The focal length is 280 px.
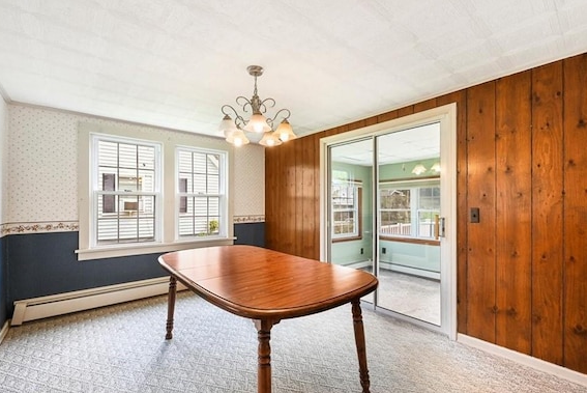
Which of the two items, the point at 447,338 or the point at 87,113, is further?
the point at 87,113

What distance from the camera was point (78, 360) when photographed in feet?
7.04

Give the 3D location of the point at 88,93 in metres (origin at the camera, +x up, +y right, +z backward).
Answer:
(0.95, -1.90, -2.64)

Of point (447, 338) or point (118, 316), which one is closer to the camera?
point (447, 338)

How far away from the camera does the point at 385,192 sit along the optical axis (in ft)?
11.4

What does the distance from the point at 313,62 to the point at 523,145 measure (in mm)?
1710

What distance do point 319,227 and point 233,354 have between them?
200 cm

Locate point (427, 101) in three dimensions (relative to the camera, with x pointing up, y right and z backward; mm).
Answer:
(917, 1293, -2756)

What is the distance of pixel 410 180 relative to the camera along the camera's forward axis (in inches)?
150

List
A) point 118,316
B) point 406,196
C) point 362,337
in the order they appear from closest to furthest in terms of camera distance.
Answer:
point 362,337 → point 118,316 → point 406,196

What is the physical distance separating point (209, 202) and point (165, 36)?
2.84m

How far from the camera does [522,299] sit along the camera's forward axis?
215cm

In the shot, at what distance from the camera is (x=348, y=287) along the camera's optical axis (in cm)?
156

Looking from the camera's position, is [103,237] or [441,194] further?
[103,237]

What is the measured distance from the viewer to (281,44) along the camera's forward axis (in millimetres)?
1818

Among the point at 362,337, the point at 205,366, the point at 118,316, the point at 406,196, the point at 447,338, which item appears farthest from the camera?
the point at 406,196

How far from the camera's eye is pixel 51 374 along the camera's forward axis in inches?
77.3

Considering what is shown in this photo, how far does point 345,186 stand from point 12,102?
381 centimetres

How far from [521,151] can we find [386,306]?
206cm

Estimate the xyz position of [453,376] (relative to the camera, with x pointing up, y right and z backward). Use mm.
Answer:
(-1278, 1138, -1966)

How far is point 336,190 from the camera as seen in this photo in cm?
396

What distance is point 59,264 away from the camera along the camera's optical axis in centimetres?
309

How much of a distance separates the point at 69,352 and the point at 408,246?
3.93m
